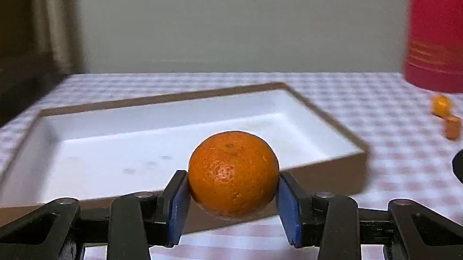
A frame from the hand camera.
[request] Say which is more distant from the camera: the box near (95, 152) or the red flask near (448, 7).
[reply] the red flask
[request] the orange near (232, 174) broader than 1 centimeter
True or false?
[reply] true
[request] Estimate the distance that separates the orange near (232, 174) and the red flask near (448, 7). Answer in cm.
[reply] 53.6 centimeters
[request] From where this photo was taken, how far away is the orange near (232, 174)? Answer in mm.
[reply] 135 millimeters
